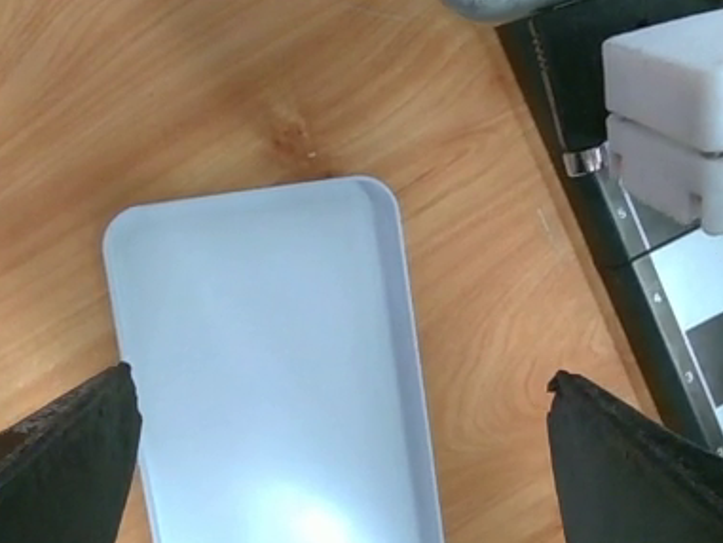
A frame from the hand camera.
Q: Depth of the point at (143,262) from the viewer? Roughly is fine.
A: It's roughly 11 inches from the lens.
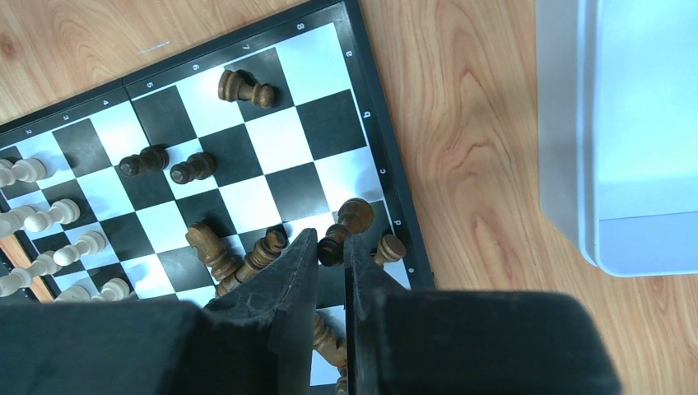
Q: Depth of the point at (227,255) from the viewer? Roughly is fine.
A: It's roughly 9 inches from the lens.
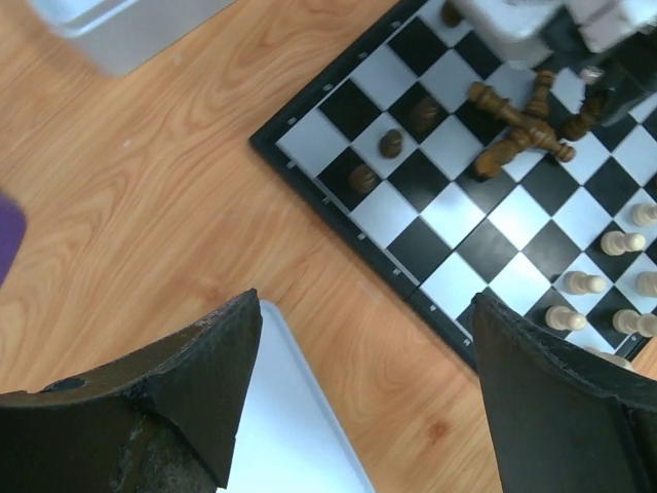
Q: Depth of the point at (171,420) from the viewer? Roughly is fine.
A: It's roughly 3 inches from the lens.
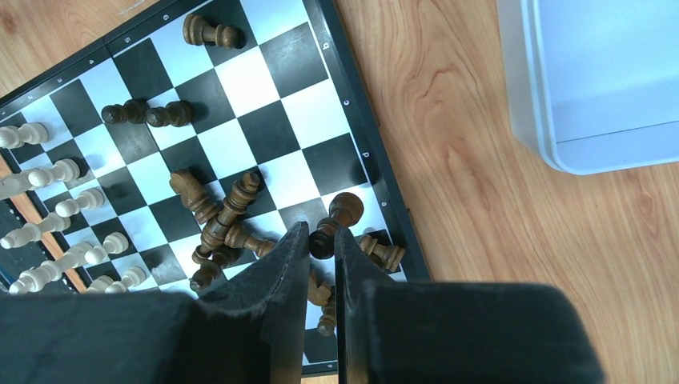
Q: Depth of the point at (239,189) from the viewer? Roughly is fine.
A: It's roughly 8 inches from the lens.
